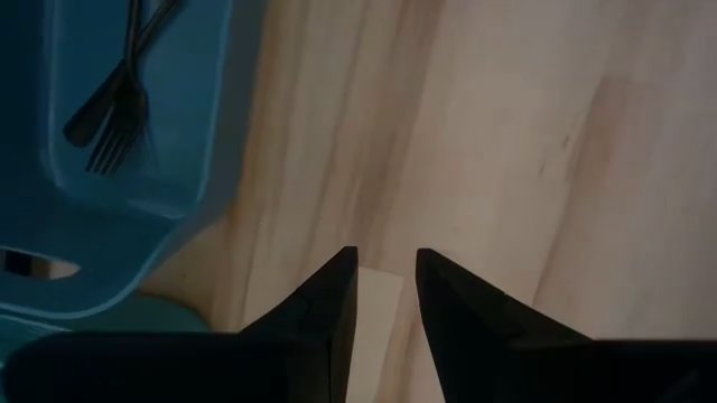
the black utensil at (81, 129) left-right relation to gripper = left
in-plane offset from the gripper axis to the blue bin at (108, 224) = left 18.5 centimetres and down 4.2 centimetres
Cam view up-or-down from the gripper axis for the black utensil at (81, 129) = up
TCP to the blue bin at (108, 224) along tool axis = 13.2 centimetres
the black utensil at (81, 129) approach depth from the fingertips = 16.8 centimetres
